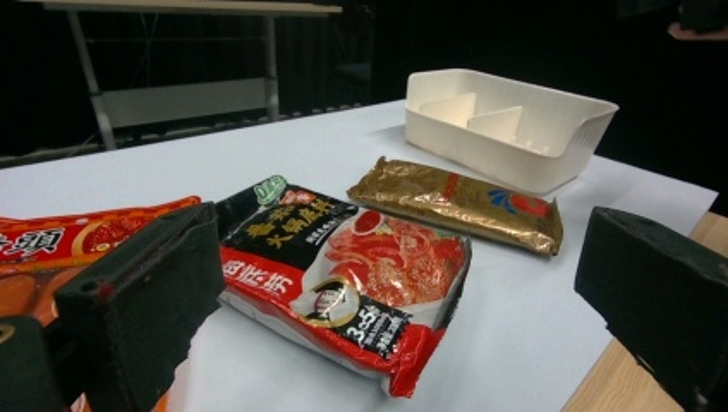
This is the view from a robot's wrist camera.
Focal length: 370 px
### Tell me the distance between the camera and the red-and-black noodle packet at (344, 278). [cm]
22.3 cm.

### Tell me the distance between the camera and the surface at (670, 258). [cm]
6.8 cm.

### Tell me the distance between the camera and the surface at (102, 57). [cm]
161.0 cm.

